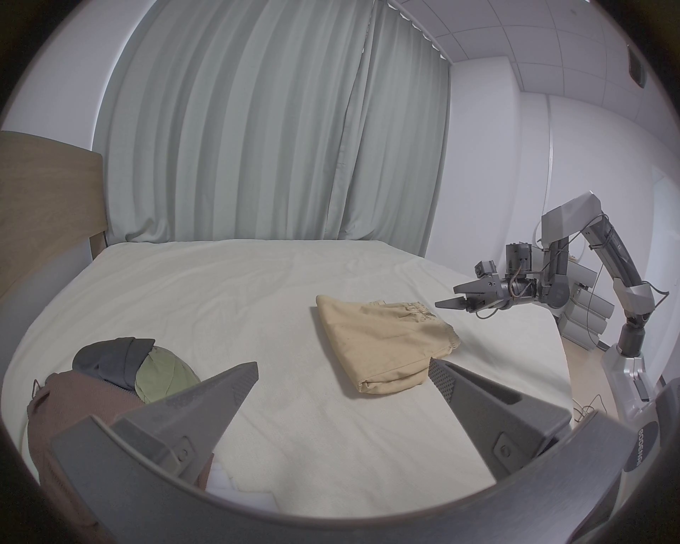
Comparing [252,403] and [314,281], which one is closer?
[252,403]

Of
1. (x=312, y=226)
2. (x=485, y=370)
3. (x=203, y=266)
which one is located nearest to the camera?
(x=485, y=370)

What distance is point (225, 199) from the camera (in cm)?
87.4

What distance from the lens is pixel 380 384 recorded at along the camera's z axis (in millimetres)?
235

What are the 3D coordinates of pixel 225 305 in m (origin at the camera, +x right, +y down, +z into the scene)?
(-0.266, 0.078, 0.384)

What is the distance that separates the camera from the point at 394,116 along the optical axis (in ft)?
3.99

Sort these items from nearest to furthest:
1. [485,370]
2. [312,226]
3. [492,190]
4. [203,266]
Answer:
[485,370] < [203,266] < [312,226] < [492,190]

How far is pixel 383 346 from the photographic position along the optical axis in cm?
29.6

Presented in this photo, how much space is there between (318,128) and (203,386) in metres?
1.36

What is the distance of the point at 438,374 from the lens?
7.7 cm

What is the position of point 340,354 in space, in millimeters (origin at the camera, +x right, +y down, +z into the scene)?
(2, 132, 282)

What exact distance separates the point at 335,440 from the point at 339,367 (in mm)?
123

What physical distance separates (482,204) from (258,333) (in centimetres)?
225.8

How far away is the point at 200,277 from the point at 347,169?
1137 mm

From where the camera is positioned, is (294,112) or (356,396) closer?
(356,396)

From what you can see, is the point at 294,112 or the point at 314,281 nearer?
the point at 314,281

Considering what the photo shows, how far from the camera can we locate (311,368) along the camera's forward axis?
0.28m

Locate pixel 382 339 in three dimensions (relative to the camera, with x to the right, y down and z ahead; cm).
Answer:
(7.6, 11.9, 31.4)

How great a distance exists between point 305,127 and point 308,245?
0.75m

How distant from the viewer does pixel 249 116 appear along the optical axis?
761 millimetres

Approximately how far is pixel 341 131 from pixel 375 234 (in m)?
0.90

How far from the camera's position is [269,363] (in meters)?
0.27

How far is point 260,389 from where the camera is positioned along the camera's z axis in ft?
0.73
